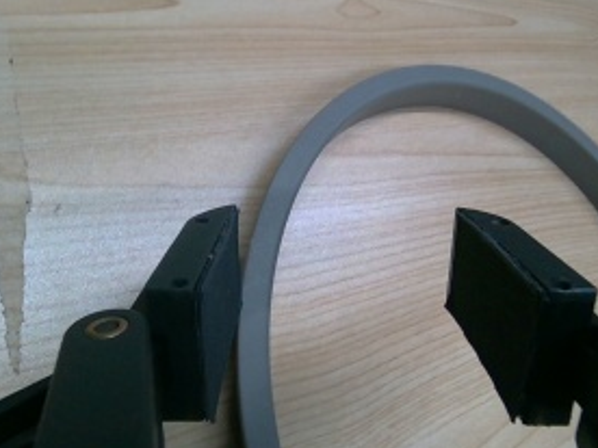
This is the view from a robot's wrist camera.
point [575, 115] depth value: 23.1 cm.
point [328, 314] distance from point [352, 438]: 3.3 cm.
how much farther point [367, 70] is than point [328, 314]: 3.9 cm.
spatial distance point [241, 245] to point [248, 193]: 1.6 cm.
